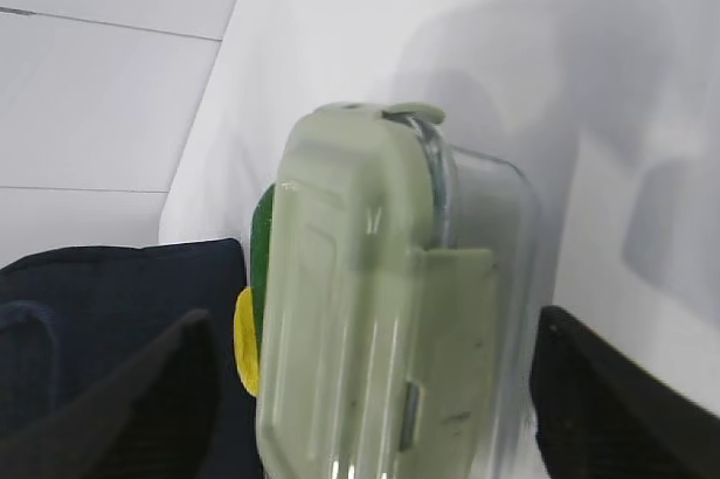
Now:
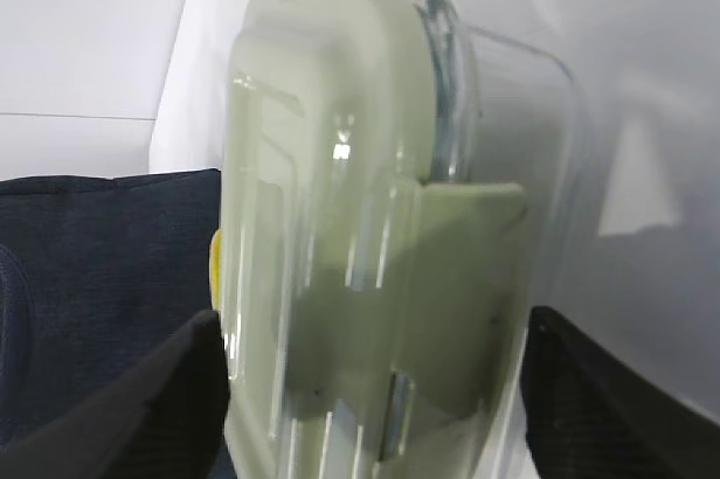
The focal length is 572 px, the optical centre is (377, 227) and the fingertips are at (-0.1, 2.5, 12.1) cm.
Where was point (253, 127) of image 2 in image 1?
[297, 218]
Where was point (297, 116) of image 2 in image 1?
[338, 209]
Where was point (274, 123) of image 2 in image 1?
[317, 215]
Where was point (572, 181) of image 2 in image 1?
[529, 248]
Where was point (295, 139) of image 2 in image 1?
[335, 225]
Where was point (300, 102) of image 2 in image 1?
[342, 200]
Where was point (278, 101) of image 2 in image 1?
[320, 200]
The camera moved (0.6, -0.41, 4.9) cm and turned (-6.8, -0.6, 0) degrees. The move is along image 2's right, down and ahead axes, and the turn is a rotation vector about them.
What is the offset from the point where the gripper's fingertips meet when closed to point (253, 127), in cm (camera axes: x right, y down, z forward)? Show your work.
In image 1: (297, 218)
Lens distortion: small
Without the rotation = (297, 218) rotated by (6.8, 0.6, 0) degrees = (302, 150)
Disparity in x = 302 - 253 = 49 px
Pixels from centre = 302 - 377 = -75 px
Depth = (focal length * move right - pixels from centre * move ahead) / disparity = (572 * 0.6 - (-75) * 4.9) / 49 = (343.2 - (-367.5)) / 49 = 710.7 / 49 = 14.5 cm
Right of the camera = (x - centre x) * depth / focal length = (253 - 377) * 14.5 / 572 = -3.1 cm
Down from the camera = (y - centre y) * depth / focal length = (127 - 227) * 14.5 / 572 = -2.5 cm
Offset = (right, down, depth) - fingertips = (-3.1, -2.5, 14.5) - (-0.1, 2.5, 12.1) = (-3.0, -5.0, 2.4) cm
Would closing now pinch that exact spot? no
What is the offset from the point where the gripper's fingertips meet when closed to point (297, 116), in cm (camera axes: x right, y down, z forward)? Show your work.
In image 1: (338, 209)
Lens distortion: small
Without the rotation = (338, 209) rotated by (6.8, 0.6, 0) degrees = (344, 141)
Disparity in x = 344 - 297 = 47 px
Pixels from centre = 344 - 377 = -33 px
Depth = (focal length * move right - pixels from centre * move ahead) / disparity = (572 * 0.6 - (-33) * 4.9) / 47 = (343.2 - (-161.7)) / 47 = 504.9 / 47 = 10.7 cm
Right of the camera = (x - centre x) * depth / focal length = (297 - 377) * 10.7 / 572 = -1.5 cm
Down from the camera = (y - centre y) * depth / focal length = (116 - 227) * 10.7 / 572 = -2.1 cm
Offset = (right, down, depth) - fingertips = (-1.5, -2.1, 10.7) - (-0.1, 2.5, 12.1) = (-1.4, -4.6, -1.4) cm
Would closing now pinch that exact spot? no
